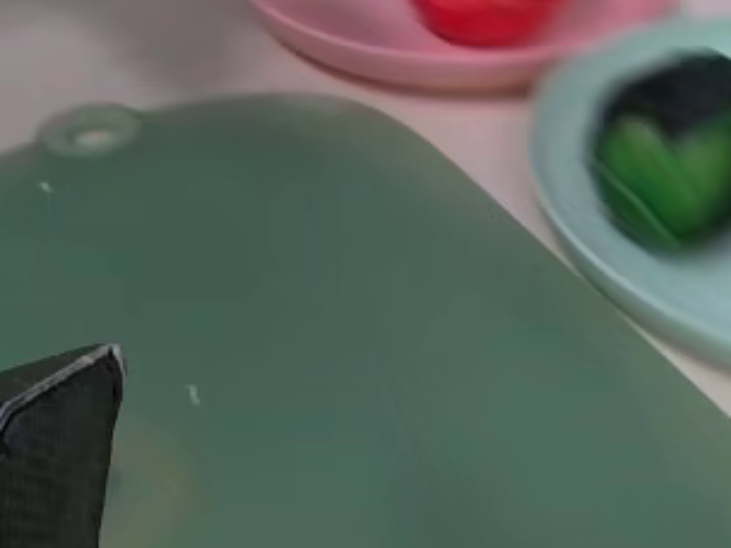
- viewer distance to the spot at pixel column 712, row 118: 28.7 cm.
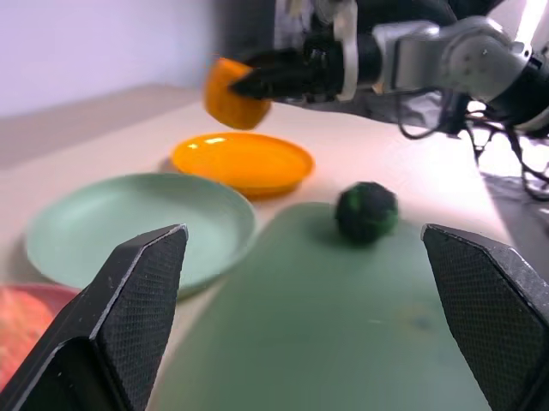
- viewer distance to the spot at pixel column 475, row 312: 7.6 cm.
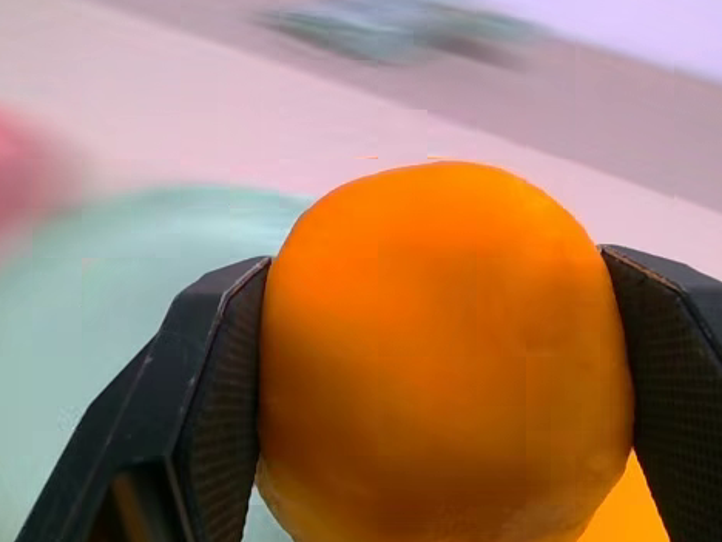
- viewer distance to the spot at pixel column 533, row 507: 7.6 cm.
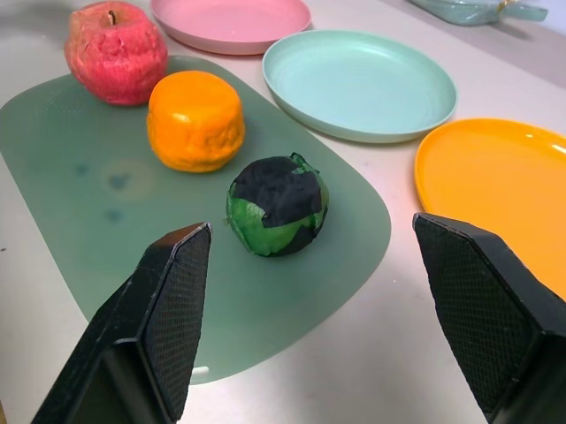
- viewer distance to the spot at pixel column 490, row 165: 30.7 cm.
